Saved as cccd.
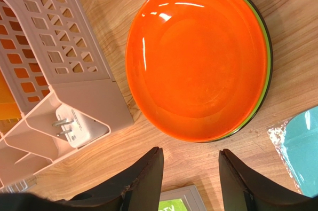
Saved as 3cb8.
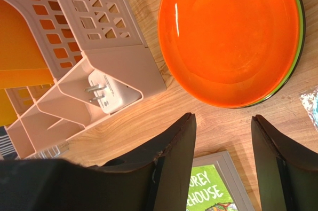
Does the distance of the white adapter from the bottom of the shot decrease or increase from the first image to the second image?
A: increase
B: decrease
A: increase
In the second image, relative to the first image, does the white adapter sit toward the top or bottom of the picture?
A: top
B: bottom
A: top
